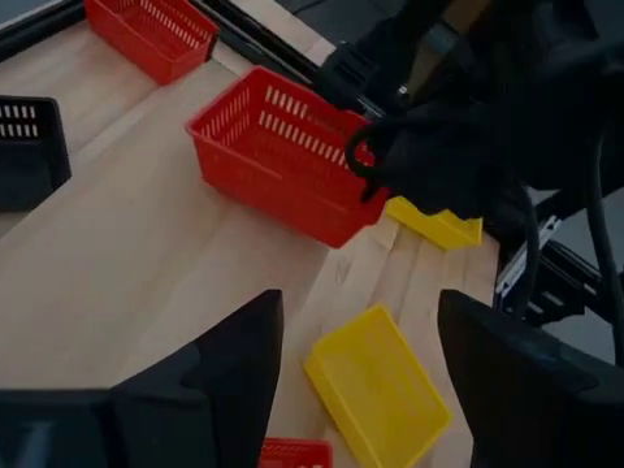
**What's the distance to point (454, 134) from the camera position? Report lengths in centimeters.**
22.7 centimeters

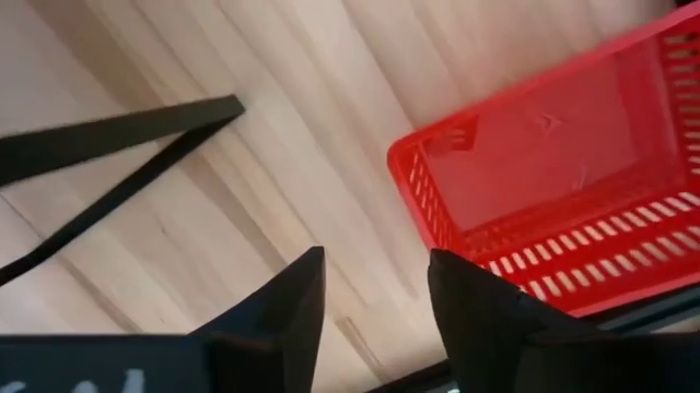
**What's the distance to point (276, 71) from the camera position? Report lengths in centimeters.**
19.7 centimeters

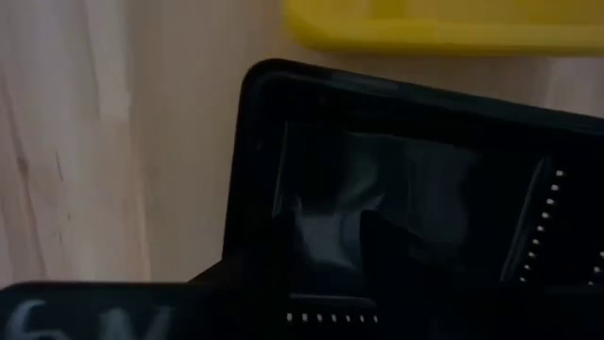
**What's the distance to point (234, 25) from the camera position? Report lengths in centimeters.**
25.6 centimeters

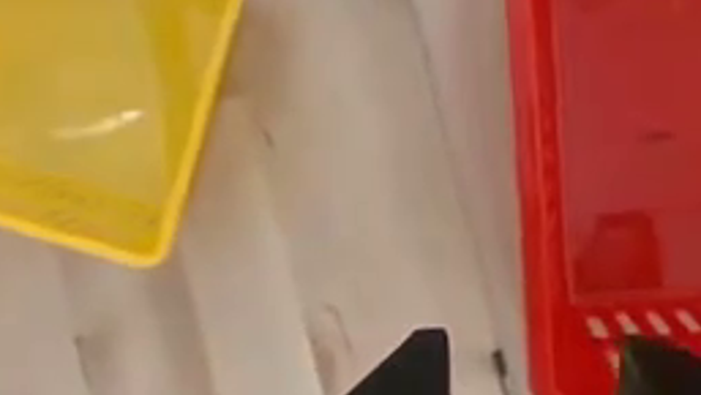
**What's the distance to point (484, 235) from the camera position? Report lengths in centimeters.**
21.6 centimeters

